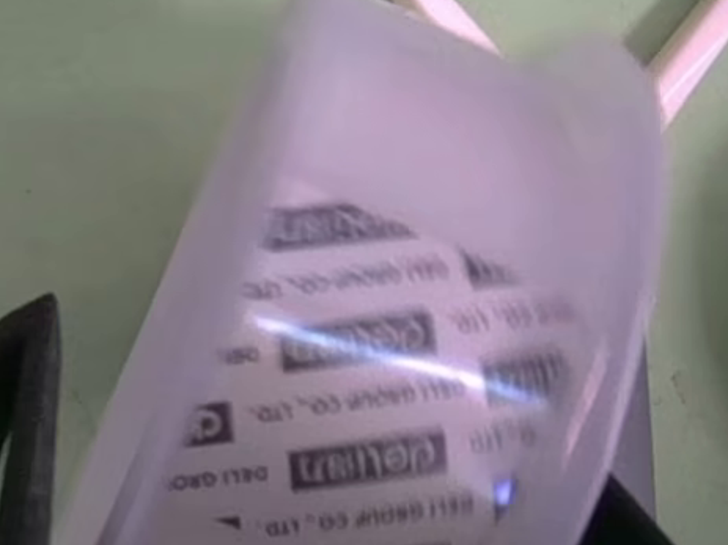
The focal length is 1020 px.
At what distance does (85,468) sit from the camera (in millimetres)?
172

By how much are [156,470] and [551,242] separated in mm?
42

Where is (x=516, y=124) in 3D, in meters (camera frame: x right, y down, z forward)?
(0.014, -0.014, 0.105)

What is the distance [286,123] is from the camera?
0.099 m

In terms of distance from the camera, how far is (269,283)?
9.2cm

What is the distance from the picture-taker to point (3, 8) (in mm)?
172

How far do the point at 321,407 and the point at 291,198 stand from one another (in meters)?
0.019

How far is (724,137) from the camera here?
0.691ft

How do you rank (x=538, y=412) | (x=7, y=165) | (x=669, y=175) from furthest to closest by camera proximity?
(x=669, y=175), (x=7, y=165), (x=538, y=412)

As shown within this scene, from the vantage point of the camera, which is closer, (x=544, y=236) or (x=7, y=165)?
(x=544, y=236)

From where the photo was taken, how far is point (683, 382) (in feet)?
0.684

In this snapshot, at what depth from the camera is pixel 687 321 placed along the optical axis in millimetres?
208

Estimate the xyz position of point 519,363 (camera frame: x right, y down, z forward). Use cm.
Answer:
(1.3, 0.8, 9.4)

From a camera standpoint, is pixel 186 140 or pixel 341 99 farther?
pixel 186 140

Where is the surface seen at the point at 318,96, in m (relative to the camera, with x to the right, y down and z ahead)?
(-0.005, -0.017, 0.102)

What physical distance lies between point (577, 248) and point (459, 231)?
0.011 metres

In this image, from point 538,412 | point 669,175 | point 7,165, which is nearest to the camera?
point 538,412

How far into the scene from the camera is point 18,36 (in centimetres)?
17.3

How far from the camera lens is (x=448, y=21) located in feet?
0.598

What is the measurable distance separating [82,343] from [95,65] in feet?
0.161

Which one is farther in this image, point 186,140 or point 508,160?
point 186,140

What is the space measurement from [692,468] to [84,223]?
0.412 feet

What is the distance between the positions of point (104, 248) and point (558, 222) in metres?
0.100
